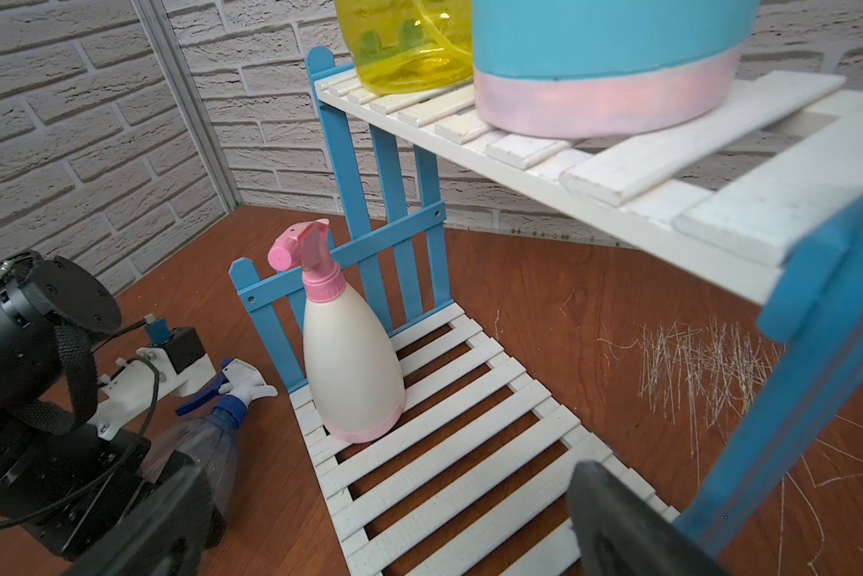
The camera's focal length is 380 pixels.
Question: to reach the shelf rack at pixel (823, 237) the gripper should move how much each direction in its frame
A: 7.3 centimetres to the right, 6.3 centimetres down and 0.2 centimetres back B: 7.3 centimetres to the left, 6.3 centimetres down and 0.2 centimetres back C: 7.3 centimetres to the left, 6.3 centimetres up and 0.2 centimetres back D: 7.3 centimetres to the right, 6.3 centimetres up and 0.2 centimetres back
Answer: D

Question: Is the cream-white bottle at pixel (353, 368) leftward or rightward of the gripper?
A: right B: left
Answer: B

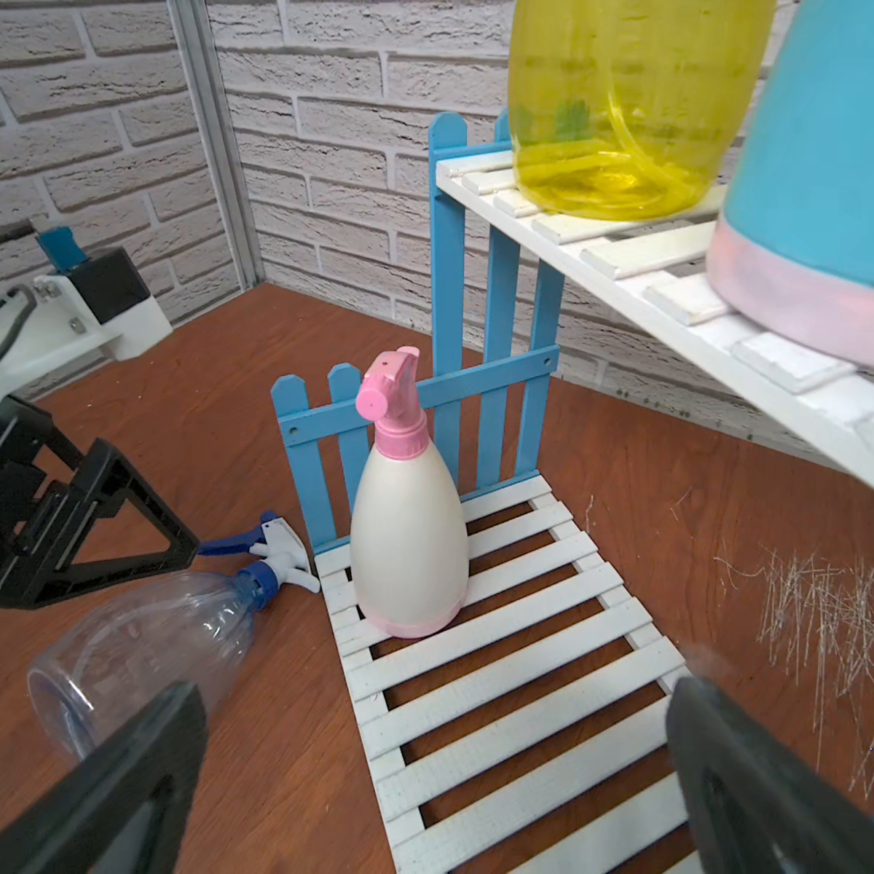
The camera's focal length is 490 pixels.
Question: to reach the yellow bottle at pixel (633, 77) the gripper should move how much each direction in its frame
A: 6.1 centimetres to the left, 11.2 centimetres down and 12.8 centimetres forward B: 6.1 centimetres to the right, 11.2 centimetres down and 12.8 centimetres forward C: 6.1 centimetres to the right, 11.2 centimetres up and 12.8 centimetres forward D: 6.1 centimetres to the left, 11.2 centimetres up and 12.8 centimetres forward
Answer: C

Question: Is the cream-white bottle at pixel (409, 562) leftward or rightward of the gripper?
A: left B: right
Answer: A

